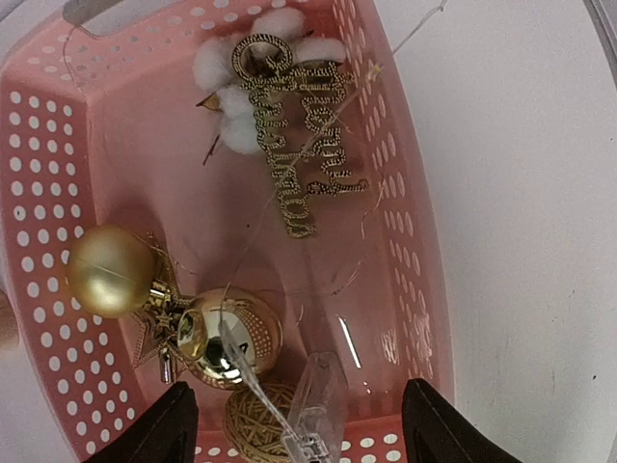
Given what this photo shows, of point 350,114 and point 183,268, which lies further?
point 183,268

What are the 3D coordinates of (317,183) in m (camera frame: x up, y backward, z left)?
(0.027, -0.183, -0.009)

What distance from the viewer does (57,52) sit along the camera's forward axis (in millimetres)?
141

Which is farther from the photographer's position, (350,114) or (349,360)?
(349,360)

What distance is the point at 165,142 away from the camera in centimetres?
19.8

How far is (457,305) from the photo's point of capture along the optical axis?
0.184 meters

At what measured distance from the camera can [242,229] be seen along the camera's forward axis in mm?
195

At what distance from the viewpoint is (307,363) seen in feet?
0.640

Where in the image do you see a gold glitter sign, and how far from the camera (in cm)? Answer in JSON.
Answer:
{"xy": [269, 127], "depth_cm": 17.2}

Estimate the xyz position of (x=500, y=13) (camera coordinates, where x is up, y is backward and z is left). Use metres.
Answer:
(0.149, -0.164, -0.136)

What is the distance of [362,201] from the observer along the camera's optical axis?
0.185 meters

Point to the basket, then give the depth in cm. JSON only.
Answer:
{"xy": [48, 193], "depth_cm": 16.7}

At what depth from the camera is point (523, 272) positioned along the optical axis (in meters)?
0.177

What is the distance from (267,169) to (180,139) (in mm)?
62

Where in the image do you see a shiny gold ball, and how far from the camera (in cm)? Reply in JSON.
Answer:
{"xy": [231, 338], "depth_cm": 15.4}

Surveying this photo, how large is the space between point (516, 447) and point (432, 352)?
18.3 cm

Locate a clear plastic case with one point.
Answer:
(316,400)

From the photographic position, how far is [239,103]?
0.547 ft

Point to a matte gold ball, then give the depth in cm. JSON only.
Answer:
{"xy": [109, 270], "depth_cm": 16.2}

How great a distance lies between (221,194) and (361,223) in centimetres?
8.4

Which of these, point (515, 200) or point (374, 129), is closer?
point (374, 129)

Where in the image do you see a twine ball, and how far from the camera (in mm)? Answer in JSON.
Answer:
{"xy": [255, 424], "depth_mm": 161}

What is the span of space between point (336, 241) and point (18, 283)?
18.6 centimetres
